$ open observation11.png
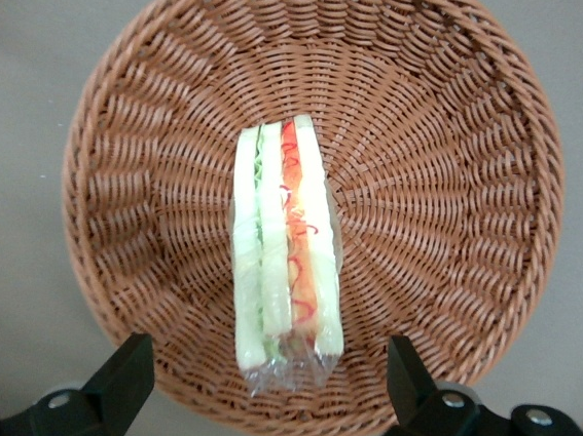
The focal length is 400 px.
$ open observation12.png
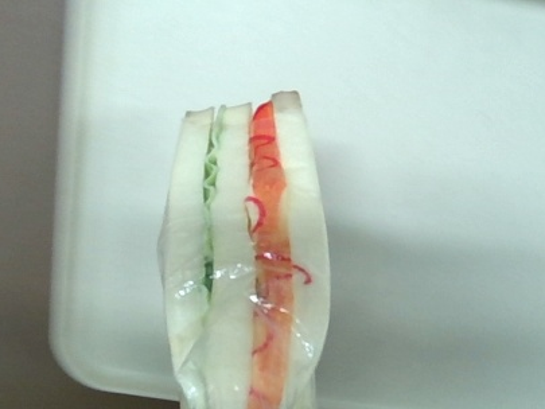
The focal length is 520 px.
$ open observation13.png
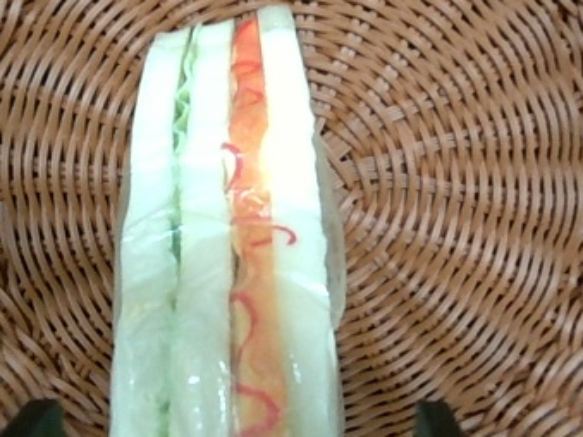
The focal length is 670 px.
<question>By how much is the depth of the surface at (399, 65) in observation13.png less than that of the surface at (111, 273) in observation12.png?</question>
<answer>3.2 inches</answer>
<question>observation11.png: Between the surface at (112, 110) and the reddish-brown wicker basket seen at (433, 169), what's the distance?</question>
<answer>8.1 inches</answer>
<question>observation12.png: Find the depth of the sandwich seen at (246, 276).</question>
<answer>5.7 inches</answer>
